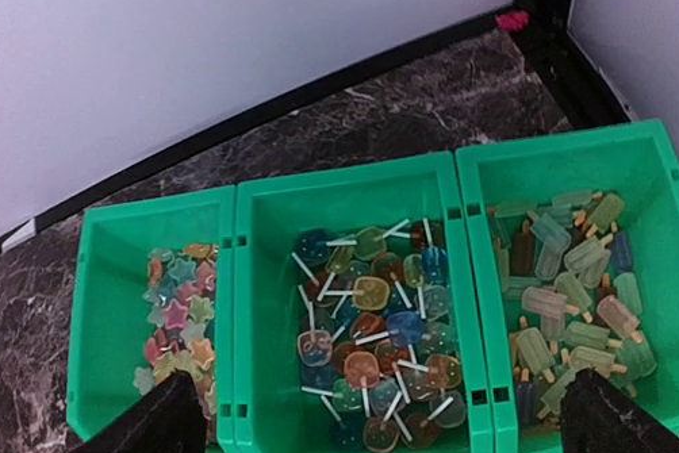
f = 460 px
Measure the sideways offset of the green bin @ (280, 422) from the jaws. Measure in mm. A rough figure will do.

55 to the left

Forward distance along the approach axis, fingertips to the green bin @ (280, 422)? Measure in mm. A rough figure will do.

78

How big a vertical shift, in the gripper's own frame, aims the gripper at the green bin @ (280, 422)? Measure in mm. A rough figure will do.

133 down

